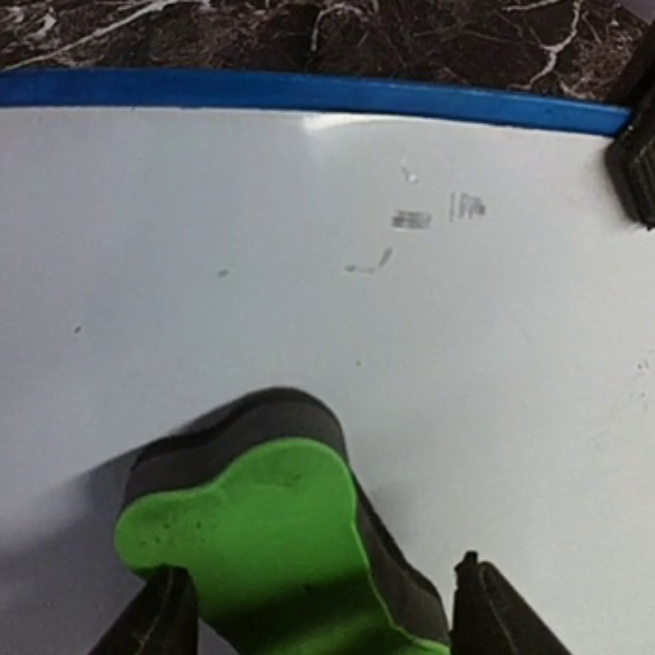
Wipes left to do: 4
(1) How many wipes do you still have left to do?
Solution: I have 4 wipes left to do.
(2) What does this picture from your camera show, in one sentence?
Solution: It shows a green and dark grey eraser-like object on a smudged white surface with a blue border, with black gripper tips at the bottom.
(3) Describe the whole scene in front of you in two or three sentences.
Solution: A bone-shaped object with a green face and dark grey sides sits on a white surface with a few dark smudges, between the two black tips of my gripper. The white surface has a blue edge, and beyond it is a dark, marbled surface with pale veins. Part of another black object shows at the right edge of the view.
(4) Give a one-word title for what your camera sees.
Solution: Eraser
